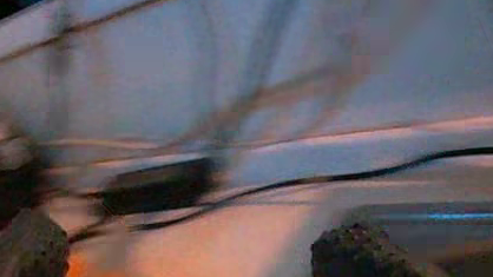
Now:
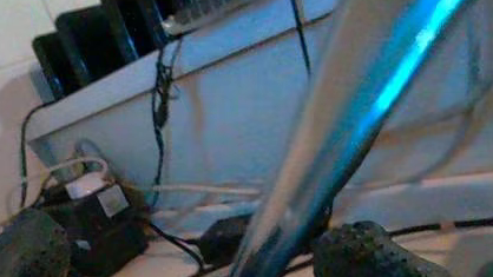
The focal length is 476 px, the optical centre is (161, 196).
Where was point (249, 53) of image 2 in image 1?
[148, 7]
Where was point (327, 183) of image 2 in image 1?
moved
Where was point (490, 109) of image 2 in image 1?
[356, 74]
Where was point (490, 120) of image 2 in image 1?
[355, 85]
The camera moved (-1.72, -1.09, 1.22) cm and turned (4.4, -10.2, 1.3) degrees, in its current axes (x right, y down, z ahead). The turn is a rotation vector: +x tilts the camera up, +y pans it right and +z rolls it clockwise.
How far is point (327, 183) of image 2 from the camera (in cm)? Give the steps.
Match in image 1: it moved, so can't triangulate
Depth by eye ≈ 6.2 cm
